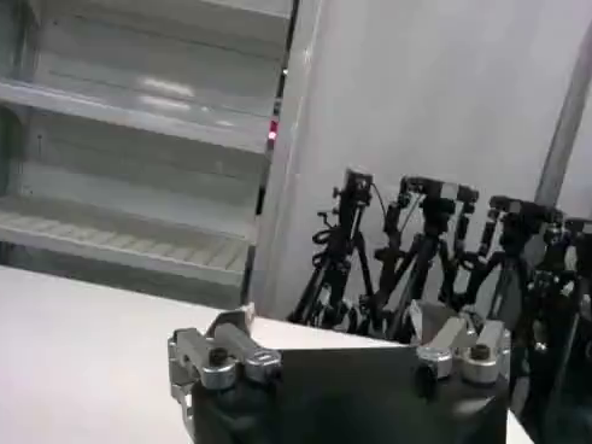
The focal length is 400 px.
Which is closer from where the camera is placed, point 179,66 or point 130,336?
point 130,336

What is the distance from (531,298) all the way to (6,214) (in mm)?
1575

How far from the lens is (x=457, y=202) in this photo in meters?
1.287

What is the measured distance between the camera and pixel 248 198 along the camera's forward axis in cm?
144.4

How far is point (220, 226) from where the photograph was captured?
4.821 ft

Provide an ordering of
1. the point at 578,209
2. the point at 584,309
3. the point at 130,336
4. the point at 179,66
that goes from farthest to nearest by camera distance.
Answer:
the point at 578,209 → the point at 179,66 → the point at 584,309 → the point at 130,336

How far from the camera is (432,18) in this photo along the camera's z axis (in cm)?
146.6

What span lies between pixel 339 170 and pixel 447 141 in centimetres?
45.0

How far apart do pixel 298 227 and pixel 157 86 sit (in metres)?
0.708

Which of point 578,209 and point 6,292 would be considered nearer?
point 6,292

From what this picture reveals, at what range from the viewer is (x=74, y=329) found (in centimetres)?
56.7

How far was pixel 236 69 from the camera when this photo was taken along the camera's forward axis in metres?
1.407

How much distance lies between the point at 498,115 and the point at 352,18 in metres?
0.678

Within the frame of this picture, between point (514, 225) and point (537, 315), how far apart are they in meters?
0.278

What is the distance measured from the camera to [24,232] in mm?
1134

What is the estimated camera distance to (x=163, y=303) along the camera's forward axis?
0.693 m

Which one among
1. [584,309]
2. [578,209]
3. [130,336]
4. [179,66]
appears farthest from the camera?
[578,209]

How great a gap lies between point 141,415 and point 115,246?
0.802m

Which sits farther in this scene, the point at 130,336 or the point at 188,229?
the point at 188,229

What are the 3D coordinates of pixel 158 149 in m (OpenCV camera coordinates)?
(-0.478, -0.255, 1.443)

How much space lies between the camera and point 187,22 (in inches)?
51.20

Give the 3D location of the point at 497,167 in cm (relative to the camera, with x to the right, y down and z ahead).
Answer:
(82.2, -22.4, 156.9)

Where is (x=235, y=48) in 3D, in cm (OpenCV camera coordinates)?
(-20.3, -59.0, 139.1)
